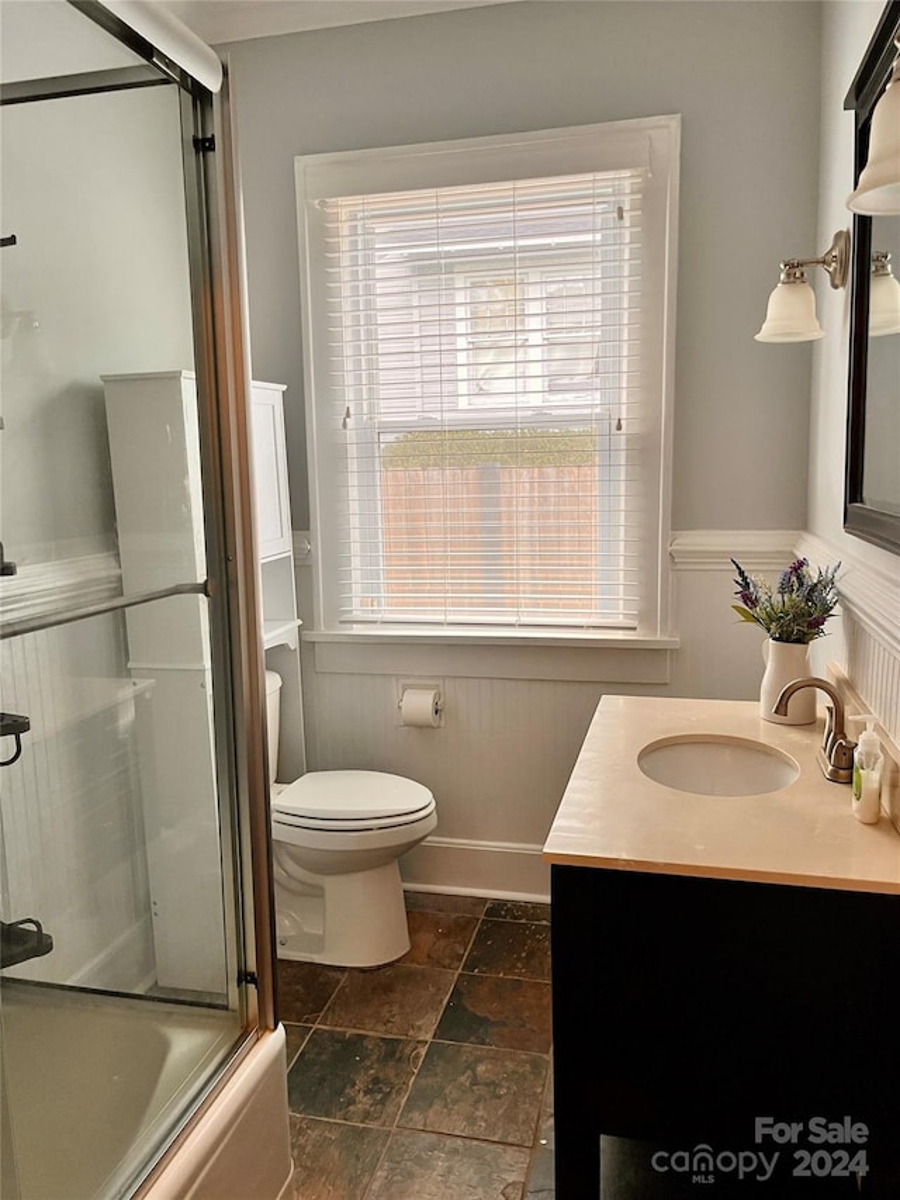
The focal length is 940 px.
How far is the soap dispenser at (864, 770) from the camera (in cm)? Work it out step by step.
Edges: (867, 715), (869, 825)
Real span ≈ 17.6 cm
Span in the image = √((869 − 867)² + (825 − 715)²) = 110 px
Depth = focal length × real span ÷ span in the image = 940 × 17.6 ÷ 110 = 150.4 cm
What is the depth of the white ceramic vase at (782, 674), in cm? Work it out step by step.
Edges: (788, 643), (788, 725)
Real span ≈ 17.4 cm
Span in the image = 725 − 643 = 82 px
Depth = focal length × real span ÷ span in the image = 940 × 17.4 ÷ 82 = 199.5 cm
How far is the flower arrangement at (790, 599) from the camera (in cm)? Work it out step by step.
Edges: (732, 604), (838, 603)
Real span ≈ 22.2 cm
Span in the image = √((838 − 732)² + (604 − 603)²) = 106 px
Depth = focal length × real span ÷ span in the image = 940 × 22.2 ÷ 106 = 196.9 cm
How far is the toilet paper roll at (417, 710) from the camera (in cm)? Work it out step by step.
Edges: (398, 707), (441, 707)
Real span ≈ 12.9 cm
Span in the image = 441 − 398 = 43 px
Depth = focal length × real span ÷ span in the image = 940 × 12.9 ÷ 43 = 282.0 cm
